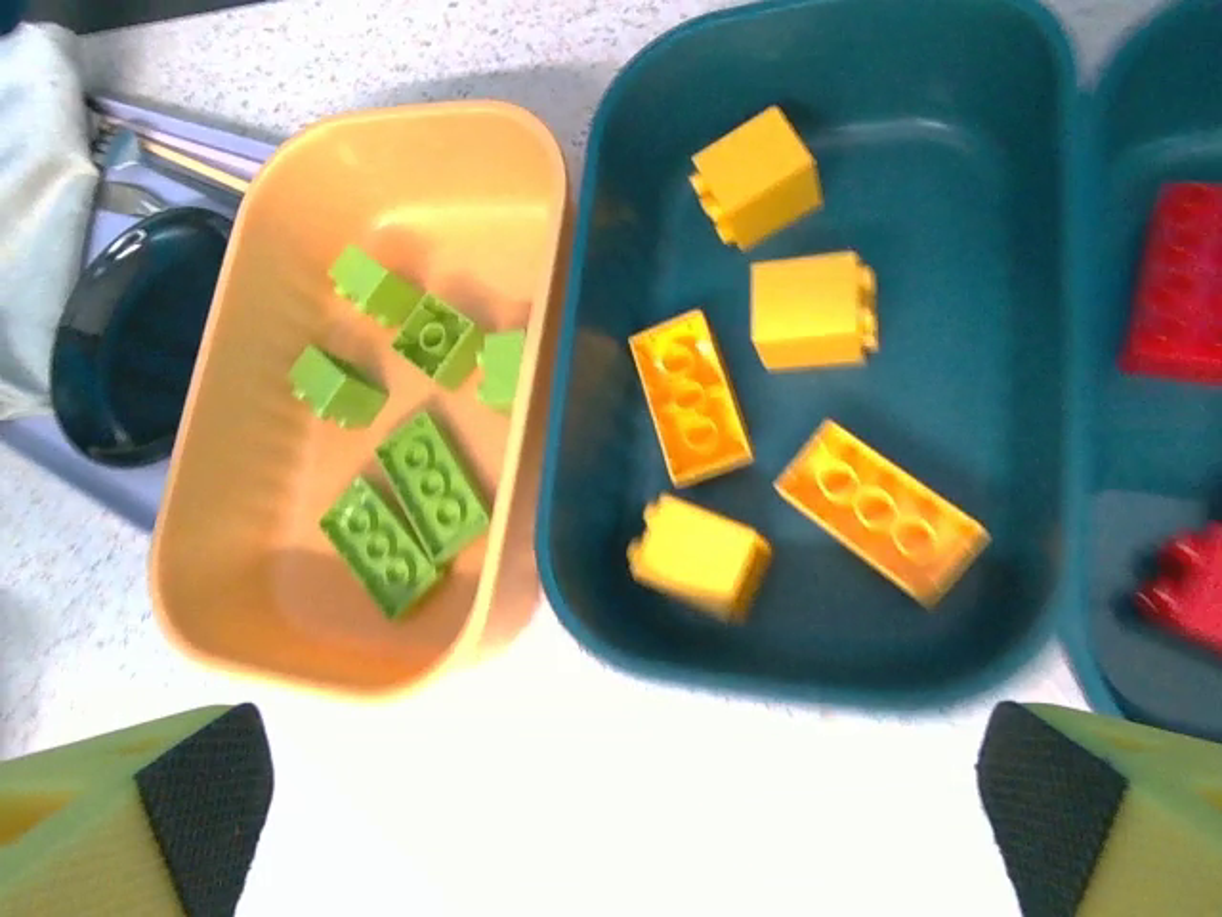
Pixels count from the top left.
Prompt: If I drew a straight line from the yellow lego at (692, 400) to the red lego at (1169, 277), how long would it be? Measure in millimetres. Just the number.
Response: 167

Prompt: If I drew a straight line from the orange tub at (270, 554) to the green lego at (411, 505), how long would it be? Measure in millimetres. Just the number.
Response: 79

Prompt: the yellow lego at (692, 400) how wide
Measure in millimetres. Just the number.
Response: 33

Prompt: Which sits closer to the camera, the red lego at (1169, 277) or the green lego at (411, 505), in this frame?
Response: red lego

